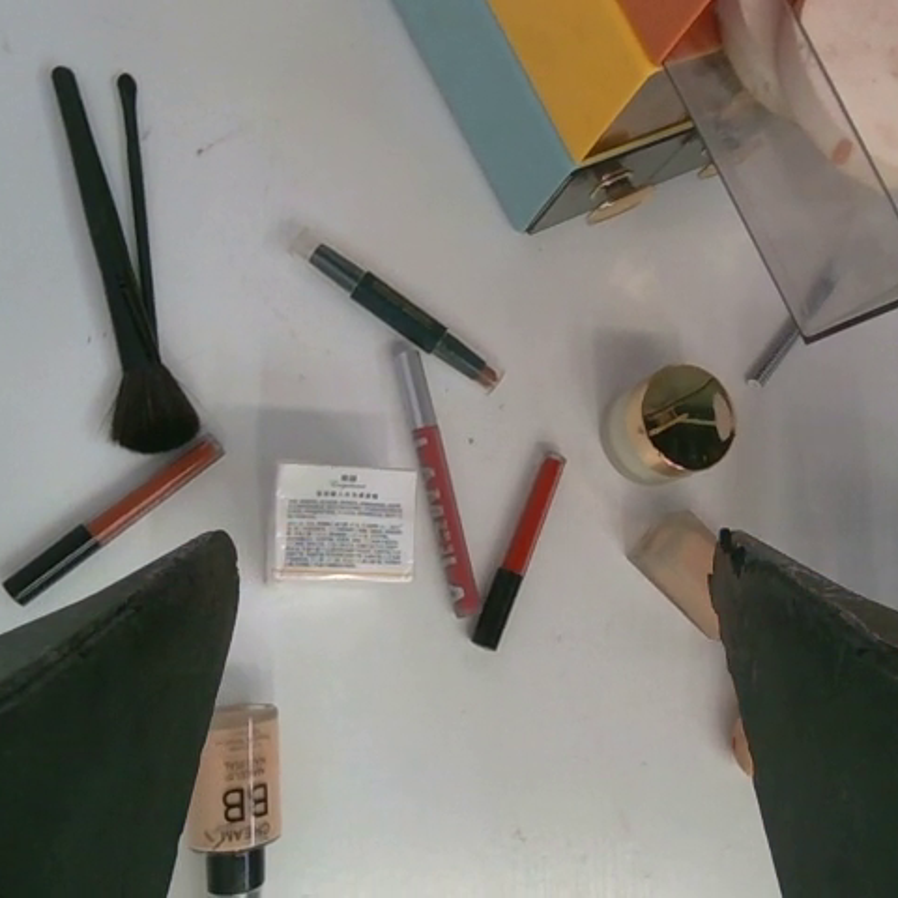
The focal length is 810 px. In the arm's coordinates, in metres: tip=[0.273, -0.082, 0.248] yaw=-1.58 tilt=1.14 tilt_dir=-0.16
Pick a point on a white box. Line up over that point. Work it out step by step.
White box: at (343, 522)
Where the gripper would land: (319, 606)
Error right in the image ~ 0.003 m
Error up in the image ~ 0.031 m
Image right, in the arm's axes = (cos(yaw), sin(yaw)) = (cos(-1.58), sin(-1.58)) = (-0.009, -1.000)
Image up, in the arm's axes = (-sin(yaw), cos(yaw)) = (1.000, -0.009)
Move = error right * image right + error up * image up = 0.003 * (-0.009, -1.000) + 0.031 * (1.000, -0.009) = (0.031, -0.003) m
New position = tip + move = (0.273, -0.082) + (0.031, -0.003) = (0.304, -0.085) m
Length of the move = sqrt(0.031**2 + (-0.003)**2) = 0.031 m
Lined up before the move (within 0.02 m)? 0.031 >= 0.02, so no
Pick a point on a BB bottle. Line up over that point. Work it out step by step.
BB bottle: at (232, 796)
Where the gripper would land: (319, 606)
Error right in the image ~ -0.034 m
Error up in the image ~ -0.075 m
Image right, in the arm's axes = (cos(yaw), sin(yaw)) = (cos(-1.58), sin(-1.58)) = (-0.009, -1.000)
Image up, in the arm's axes = (-sin(yaw), cos(yaw)) = (1.000, -0.009)
Move = error right * image right + error up * image up = -0.034 * (-0.009, -1.000) + (-0.075) * (1.000, -0.009) = (-0.075, 0.035) m
New position = tip + move = (0.273, -0.082) + (-0.075, 0.035) = (0.198, -0.047) m
Length of the move = sqrt((-0.075)**2 + 0.035**2) = 0.083 m
Lined up before the move (within 0.02 m)? 0.083 >= 0.02, so no
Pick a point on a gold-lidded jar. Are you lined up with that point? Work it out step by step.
Gold-lidded jar: at (672, 421)
Where the gripper would land: (319, 606)
Error right in the image ~ 0.164 m
Error up in the image ~ 0.090 m
Image right, in the arm's axes = (cos(yaw), sin(yaw)) = (cos(-1.58), sin(-1.58)) = (-0.009, -1.000)
Image up, in the arm's axes = (-sin(yaw), cos(yaw)) = (1.000, -0.009)
Move = error right * image right + error up * image up = 0.164 * (-0.009, -1.000) + 0.090 * (1.000, -0.009) = (0.089, -0.165) m
New position = tip + move = (0.273, -0.082) + (0.089, -0.165) = (0.362, -0.247) m
Length of the move = sqrt(0.089**2 + (-0.165)**2) = 0.187 m
Lined up (within 0.02 m)? 0.187 >= 0.02, so no
